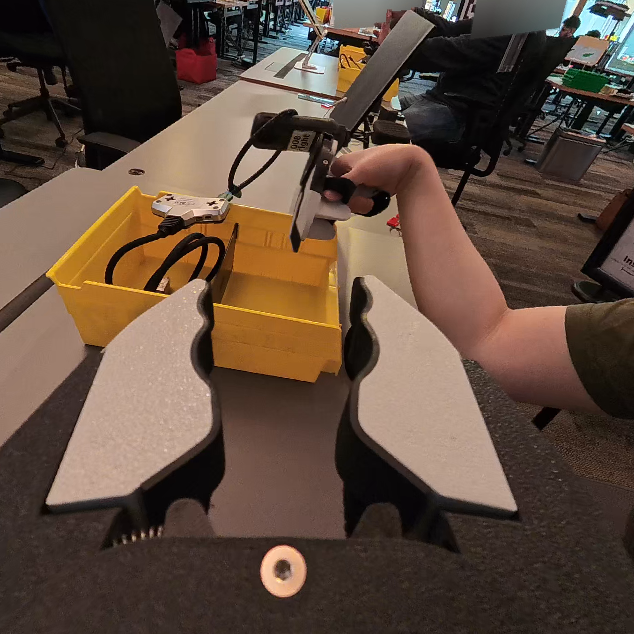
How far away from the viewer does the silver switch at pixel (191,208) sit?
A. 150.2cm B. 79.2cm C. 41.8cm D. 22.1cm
C.
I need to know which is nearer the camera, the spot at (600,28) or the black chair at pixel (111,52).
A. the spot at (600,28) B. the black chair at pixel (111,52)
B.
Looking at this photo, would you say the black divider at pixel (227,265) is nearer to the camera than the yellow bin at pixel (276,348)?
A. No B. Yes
A.
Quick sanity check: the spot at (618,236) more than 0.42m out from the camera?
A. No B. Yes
B.
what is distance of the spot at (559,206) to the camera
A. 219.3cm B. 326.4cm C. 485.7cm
B.
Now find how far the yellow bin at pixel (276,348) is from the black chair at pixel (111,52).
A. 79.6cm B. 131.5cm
B.
